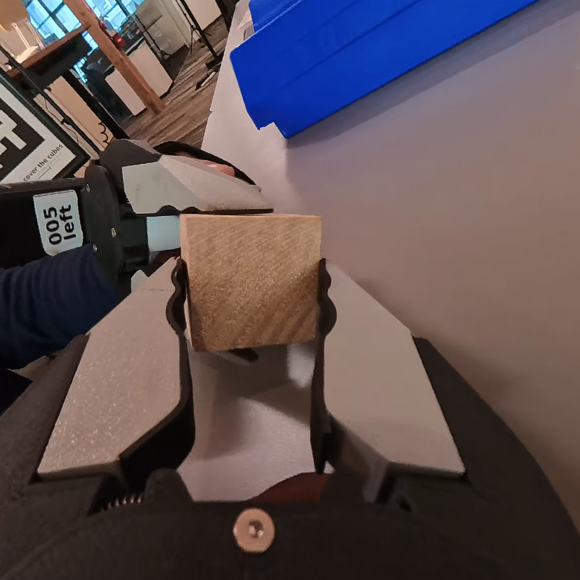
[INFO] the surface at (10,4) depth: 173.8 centimetres
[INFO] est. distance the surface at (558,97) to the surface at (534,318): 15.9 centimetres
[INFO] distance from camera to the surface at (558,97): 23.1 centimetres
